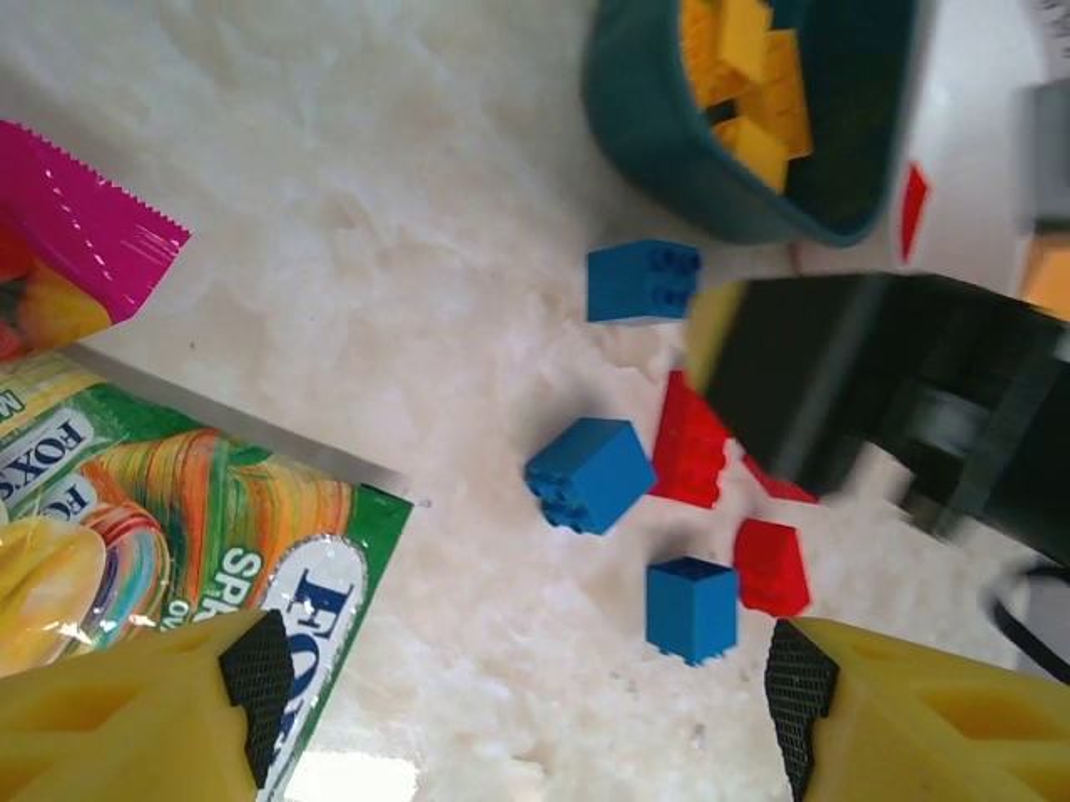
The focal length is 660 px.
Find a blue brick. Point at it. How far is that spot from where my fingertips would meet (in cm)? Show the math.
Where the fingertips would meet: at (529, 646), depth: about 9.4 cm
Blue brick: at (692, 609), depth: about 30.1 cm
Forward = object depth - fingertip depth = 30.1 - 9.4 = 20.7 cm
Right of the fingertips: about 7.7 cm
Down from the fingertips: about 5.9 cm
Straight-line distance = sqrt(forward^2 + right^2 + down^2) = sqrt(20.7^2 + 7.7^2 + 5.9^2) = 22.9 cm
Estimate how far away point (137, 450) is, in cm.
17.7
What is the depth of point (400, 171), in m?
0.245
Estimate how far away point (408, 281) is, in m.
0.248
